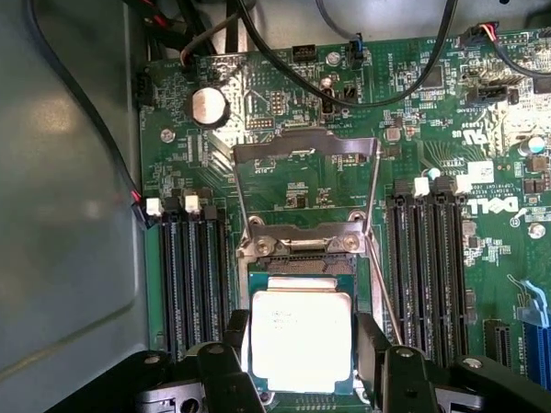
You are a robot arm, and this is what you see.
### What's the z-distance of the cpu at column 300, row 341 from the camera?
~13.8 cm.

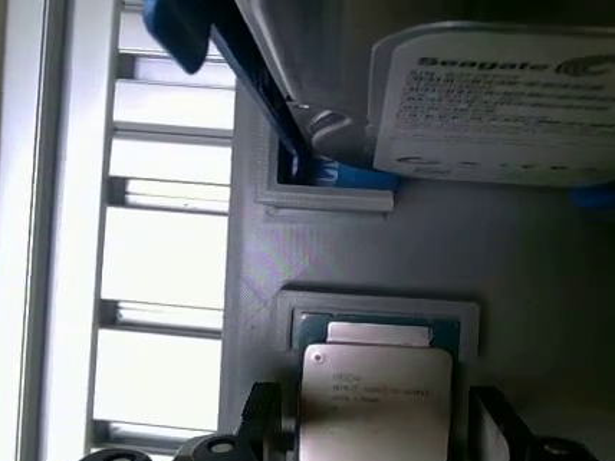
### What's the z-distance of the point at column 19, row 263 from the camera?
~18.4 cm.

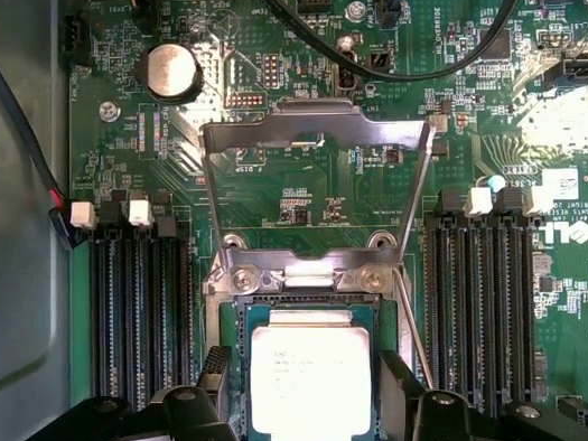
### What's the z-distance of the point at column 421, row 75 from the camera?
~15.1 cm.

